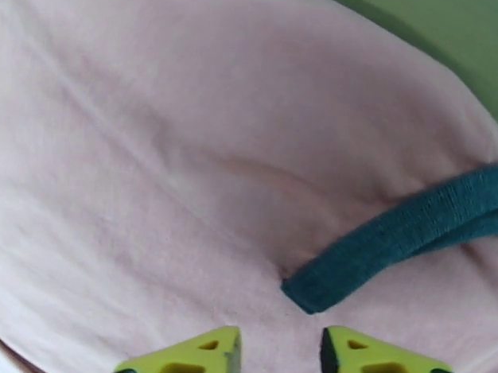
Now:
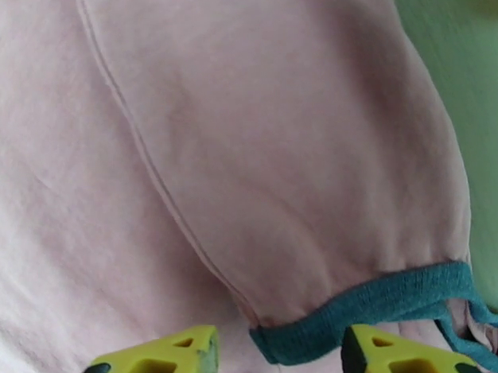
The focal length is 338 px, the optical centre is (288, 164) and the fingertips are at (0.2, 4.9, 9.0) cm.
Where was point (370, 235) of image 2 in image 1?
[365, 167]
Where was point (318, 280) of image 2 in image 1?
[323, 223]
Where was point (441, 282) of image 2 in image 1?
[478, 191]
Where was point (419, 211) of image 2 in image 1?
[412, 127]
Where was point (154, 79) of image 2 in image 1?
[136, 120]
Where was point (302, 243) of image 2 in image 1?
[299, 196]
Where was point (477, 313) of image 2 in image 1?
out of view
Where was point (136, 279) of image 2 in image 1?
[190, 268]
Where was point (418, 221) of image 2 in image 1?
[417, 137]
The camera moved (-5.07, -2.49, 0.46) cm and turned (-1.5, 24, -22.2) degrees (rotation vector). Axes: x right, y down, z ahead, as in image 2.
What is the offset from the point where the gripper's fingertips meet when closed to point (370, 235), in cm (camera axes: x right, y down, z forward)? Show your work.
Same point in image 1: (365, 167)
Lens distortion: small
Without the rotation = (365, 167) rotated by (1.5, -24, 22.2) degrees = (220, 160)
Parallax in x = 220 - 370 = -150 px
Pixels from centre = 220 - 288 = -68 px
Depth = (focal length * move right - pixels from centre * move ahead) / parallax = (338 * (-5.07) - (-68) * 0.46) / (-150) = (-1713.66 - (-31.28)) / (-150) = -1682.38 / (-150) = 11.2 cm
Right of the camera = (x - centre x) * depth / focal length = (370 - 288) * 11.2 / 338 = 2.7 cm
Down from the camera = (y - centre y) * depth / focal length = (235 - 164) * 11.2 / 338 = 2.4 cm
From the fingertips = (right, down, depth) - fingertips = (2.7, 2.4, 11.2) - (0.2, 4.9, 9.0) = (2.5, -2.5, 2.2) cm
Between the fingers? no
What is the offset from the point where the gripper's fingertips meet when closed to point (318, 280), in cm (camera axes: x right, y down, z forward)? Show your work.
Same point in image 1: (323, 223)
Lens distortion: small
Without the rotation = (323, 223) rotated by (1.5, -24, 22.2) degrees = (156, 198)
Parallax in x = 156 - 318 = -162 px
Pixels from centre = 156 - 288 = -132 px
Depth = (focal length * move right - pixels from centre * move ahead) / parallax = (338 * (-5.07) - (-132) * 0.46) / (-162) = (-1713.66 - (-60.72)) / (-162) = -1652.94 / (-162) = 10.2 cm
Right of the camera: about 0.9 cm
Down from the camera: about 3.7 cm
From the fingertips = (right, down, depth) - fingertips = (0.9, 3.7, 10.2) - (0.2, 4.9, 9.0) = (0.7, -1.2, 1.2) cm
Between the fingers? no
